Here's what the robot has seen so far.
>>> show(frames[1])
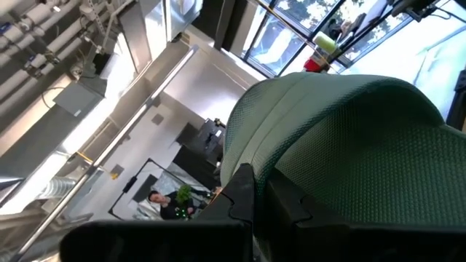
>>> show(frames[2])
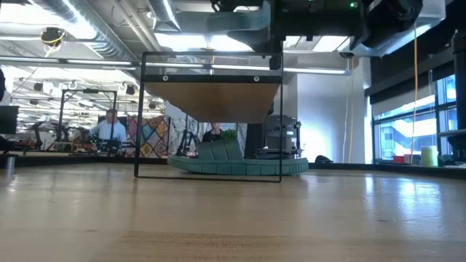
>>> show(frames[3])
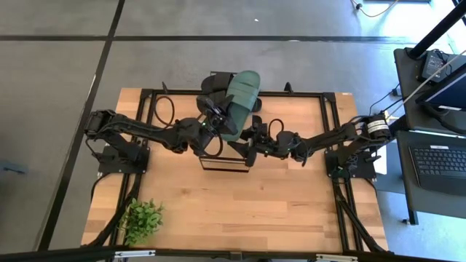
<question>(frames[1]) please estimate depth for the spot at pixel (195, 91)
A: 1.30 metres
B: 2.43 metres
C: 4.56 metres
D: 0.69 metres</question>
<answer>C</answer>
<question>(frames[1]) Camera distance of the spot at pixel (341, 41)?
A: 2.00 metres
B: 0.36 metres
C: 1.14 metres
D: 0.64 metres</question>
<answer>A</answer>
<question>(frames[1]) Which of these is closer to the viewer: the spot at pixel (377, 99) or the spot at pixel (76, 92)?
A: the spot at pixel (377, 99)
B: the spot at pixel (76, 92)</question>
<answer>A</answer>
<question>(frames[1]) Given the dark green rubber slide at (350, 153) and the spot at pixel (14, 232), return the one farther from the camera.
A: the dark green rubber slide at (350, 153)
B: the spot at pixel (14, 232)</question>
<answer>B</answer>
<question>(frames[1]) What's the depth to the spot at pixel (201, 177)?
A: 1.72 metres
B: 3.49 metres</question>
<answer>B</answer>
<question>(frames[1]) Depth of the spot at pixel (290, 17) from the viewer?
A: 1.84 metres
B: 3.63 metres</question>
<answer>B</answer>
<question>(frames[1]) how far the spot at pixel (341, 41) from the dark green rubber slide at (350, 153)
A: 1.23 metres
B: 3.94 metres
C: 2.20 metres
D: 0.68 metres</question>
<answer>C</answer>
